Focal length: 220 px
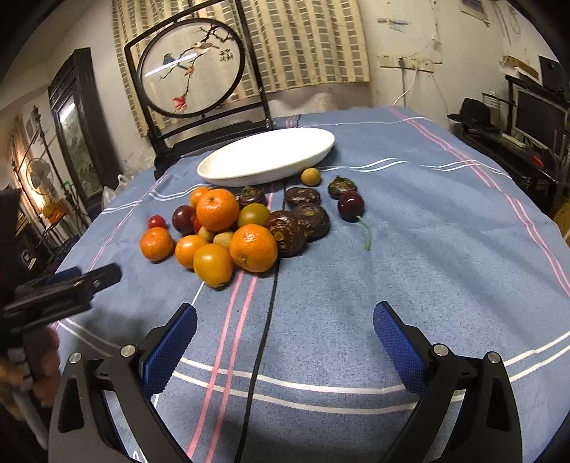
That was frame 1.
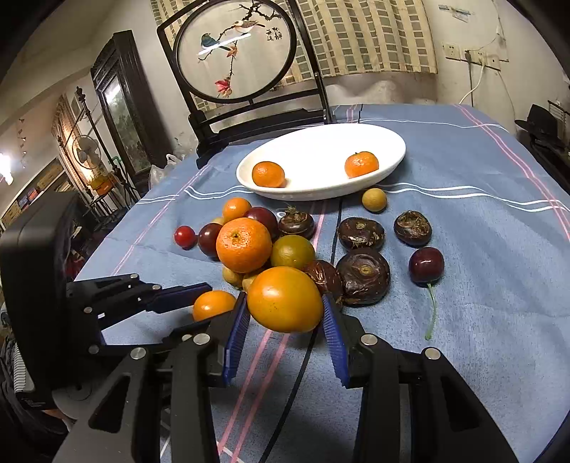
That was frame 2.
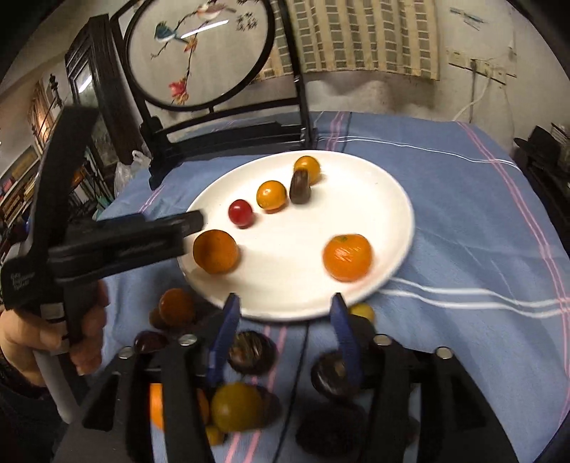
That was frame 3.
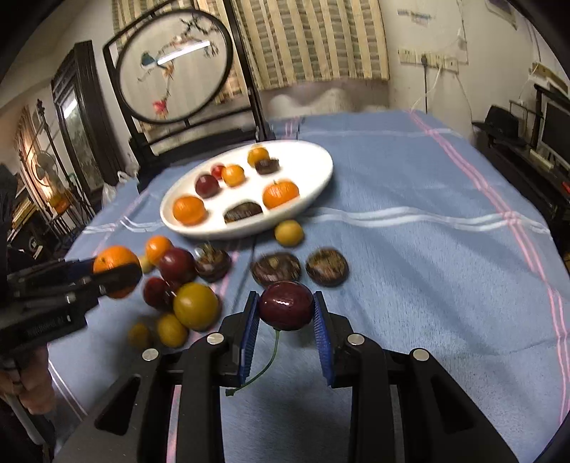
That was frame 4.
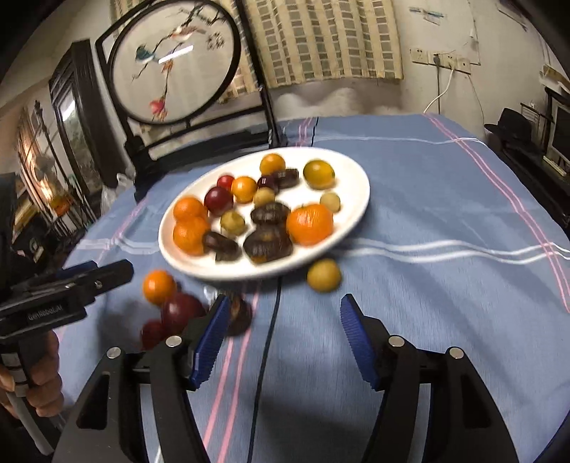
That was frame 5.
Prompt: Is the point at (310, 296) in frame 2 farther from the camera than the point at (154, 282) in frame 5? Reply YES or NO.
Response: NO

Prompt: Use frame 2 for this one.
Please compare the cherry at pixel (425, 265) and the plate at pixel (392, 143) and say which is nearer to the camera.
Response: The cherry

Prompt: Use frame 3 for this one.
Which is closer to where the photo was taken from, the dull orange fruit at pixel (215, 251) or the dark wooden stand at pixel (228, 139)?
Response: The dull orange fruit

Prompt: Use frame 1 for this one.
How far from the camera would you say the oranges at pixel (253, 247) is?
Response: About 0.177 m

